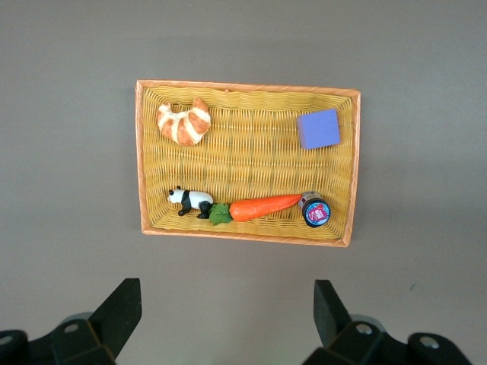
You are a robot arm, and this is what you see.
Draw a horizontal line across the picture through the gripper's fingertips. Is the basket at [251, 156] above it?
Yes.
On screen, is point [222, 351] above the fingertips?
No.
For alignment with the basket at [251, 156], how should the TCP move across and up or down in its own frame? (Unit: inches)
Right 0.8 inches, then up 3.3 inches.
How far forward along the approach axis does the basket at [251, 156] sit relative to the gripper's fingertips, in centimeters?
43.1 centimeters.
